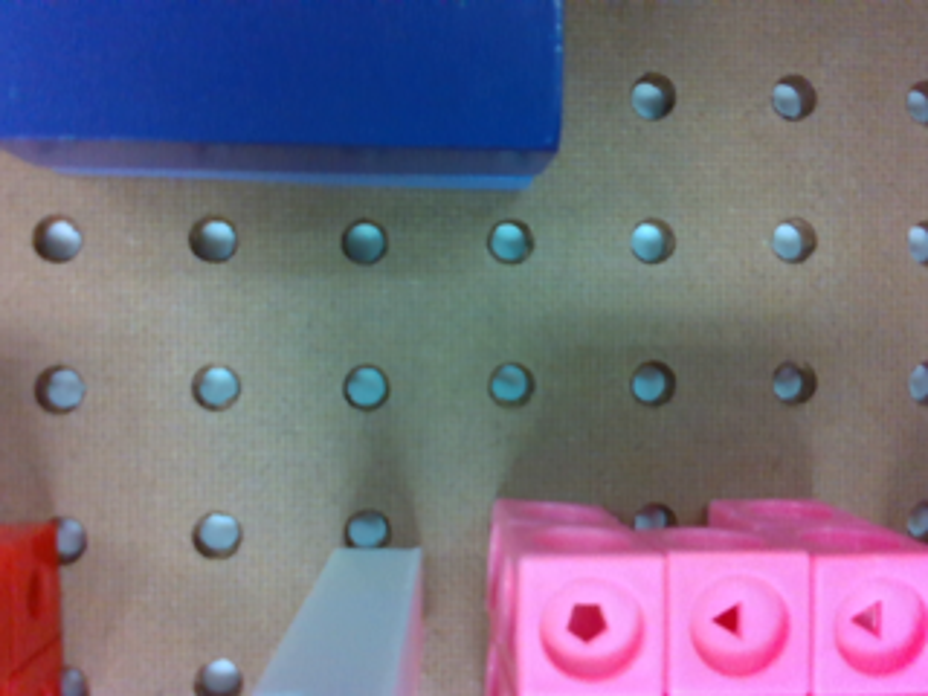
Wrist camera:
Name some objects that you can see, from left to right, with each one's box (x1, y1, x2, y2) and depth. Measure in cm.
blue block: [0, 0, 563, 188]; 12.5 cm
red plastic cube: [0, 522, 61, 682]; 13.9 cm
pink plastic cube: [490, 519, 664, 696]; 12.3 cm
pink plastic cube: [641, 528, 809, 696]; 12.2 cm
pink plastic cube: [710, 502, 928, 696]; 12.1 cm

